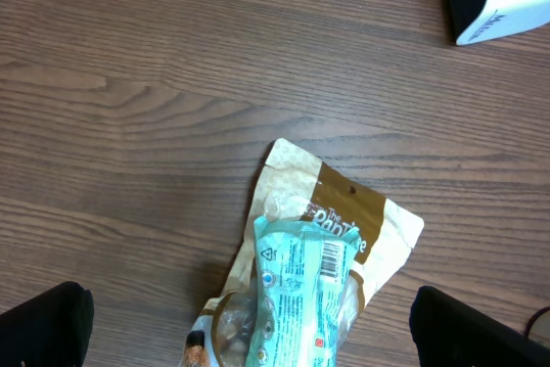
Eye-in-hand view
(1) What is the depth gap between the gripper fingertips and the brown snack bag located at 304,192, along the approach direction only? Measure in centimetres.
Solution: ~16.2 cm
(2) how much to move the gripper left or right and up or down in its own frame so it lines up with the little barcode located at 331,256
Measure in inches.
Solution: right by 2.5 in; down by 3.2 in
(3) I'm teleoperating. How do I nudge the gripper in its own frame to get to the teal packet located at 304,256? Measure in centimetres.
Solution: right by 4.3 cm; down by 8.2 cm; forward by 12.5 cm
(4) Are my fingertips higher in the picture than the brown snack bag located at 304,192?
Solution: no
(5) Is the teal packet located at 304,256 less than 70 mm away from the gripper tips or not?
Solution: no
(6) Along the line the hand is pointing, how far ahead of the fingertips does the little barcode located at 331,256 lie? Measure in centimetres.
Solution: ~12.5 cm
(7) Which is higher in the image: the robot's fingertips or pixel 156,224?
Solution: pixel 156,224
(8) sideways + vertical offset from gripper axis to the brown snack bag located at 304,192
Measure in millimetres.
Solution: right by 46 mm; down by 49 mm
